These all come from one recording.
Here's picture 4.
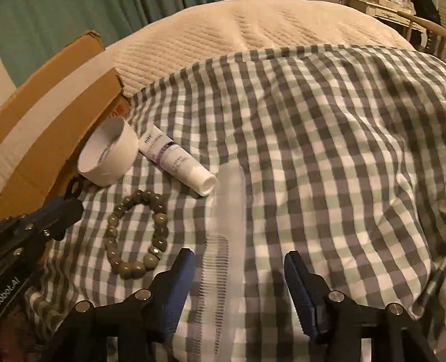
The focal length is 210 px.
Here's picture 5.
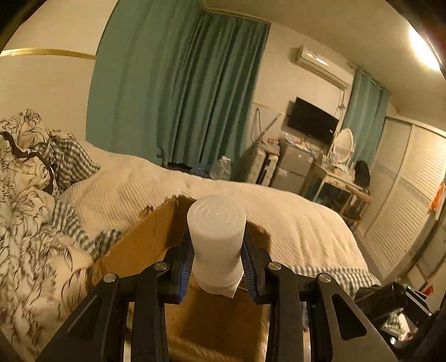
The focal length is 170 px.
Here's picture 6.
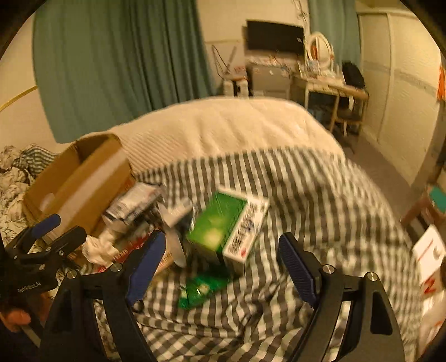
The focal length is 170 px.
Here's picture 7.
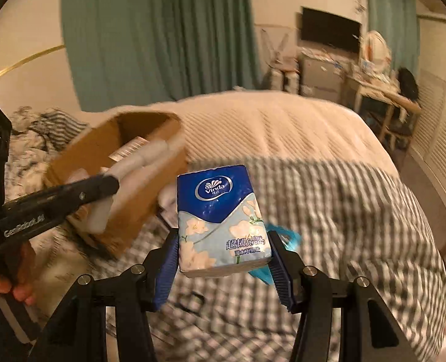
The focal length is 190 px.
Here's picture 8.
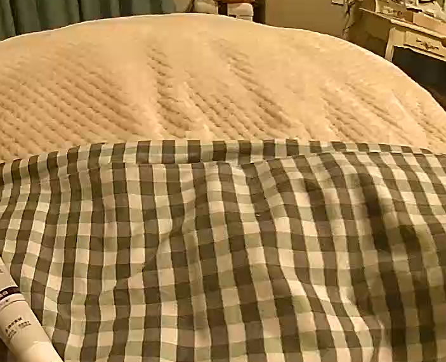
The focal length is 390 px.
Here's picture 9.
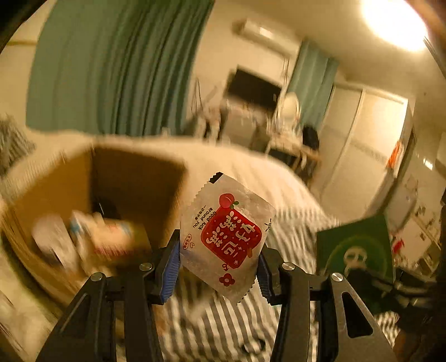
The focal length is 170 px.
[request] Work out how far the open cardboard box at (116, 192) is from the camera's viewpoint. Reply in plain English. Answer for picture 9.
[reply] It's about 34.1 cm away.
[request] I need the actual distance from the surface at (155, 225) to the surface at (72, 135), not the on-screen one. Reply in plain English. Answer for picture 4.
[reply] Best guess: 15.4 cm.
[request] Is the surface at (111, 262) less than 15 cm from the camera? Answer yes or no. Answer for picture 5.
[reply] No.
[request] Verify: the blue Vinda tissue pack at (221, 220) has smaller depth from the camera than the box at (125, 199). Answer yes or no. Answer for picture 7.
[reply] Yes.
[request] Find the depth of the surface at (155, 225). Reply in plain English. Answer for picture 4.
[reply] Estimated at 17.0 cm.
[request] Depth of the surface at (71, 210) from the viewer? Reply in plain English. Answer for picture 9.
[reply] Approximately 24.6 cm.
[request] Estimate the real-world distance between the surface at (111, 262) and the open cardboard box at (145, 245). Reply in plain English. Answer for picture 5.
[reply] Looks like 9.7 cm.
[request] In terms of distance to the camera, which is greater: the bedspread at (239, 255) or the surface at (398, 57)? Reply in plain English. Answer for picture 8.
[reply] It's the surface at (398, 57).
